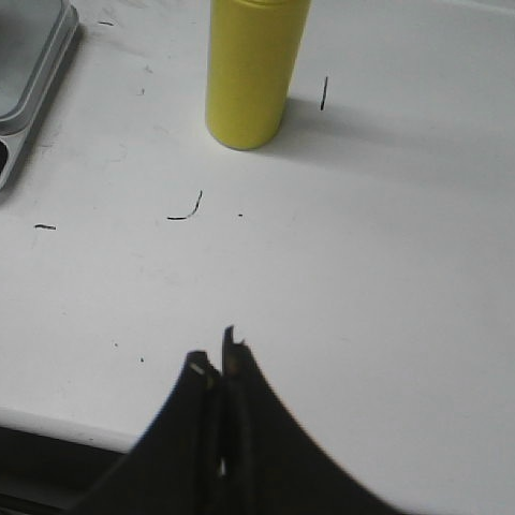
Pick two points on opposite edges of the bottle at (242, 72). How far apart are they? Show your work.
True size ≈ 6.1 cm
Opposite edges: (208, 70), (291, 75)
Apparent size = √((291 − 208)² + (75 − 70)²) = 83 px
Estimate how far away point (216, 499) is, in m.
0.07
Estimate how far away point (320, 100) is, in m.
0.46
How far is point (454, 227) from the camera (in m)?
0.41
